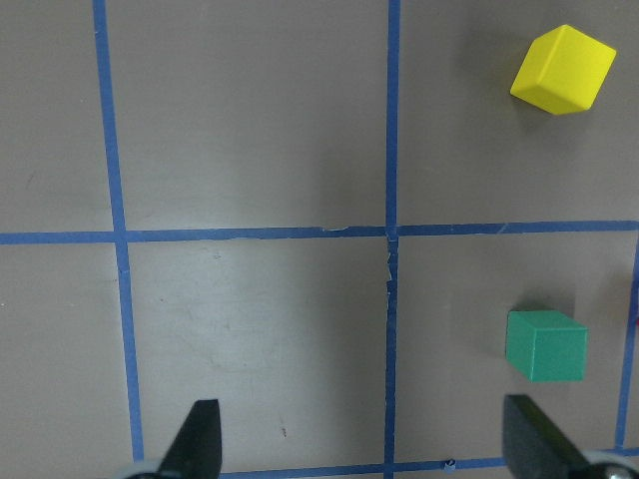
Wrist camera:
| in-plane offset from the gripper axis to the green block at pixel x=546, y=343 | right 17.8 cm; down 5.7 cm |
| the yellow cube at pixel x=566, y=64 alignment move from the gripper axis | right 17.5 cm; up 17.1 cm |
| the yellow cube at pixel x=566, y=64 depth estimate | 35.8 cm |
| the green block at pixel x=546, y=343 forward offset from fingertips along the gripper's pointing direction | 23.3 cm |
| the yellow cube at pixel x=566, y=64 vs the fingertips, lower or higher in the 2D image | higher |
